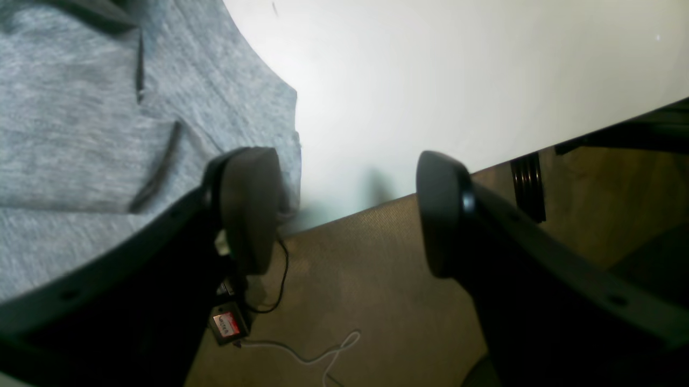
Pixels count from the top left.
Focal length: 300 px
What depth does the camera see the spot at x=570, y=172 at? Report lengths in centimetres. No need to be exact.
122 cm
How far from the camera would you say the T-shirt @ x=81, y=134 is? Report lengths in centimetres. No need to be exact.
14 cm
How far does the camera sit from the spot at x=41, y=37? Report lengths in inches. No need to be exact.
5 in
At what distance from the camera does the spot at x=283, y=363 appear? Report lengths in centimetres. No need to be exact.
115 cm
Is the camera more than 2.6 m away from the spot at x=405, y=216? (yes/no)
no
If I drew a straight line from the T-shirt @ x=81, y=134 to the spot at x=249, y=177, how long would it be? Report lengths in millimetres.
113 mm
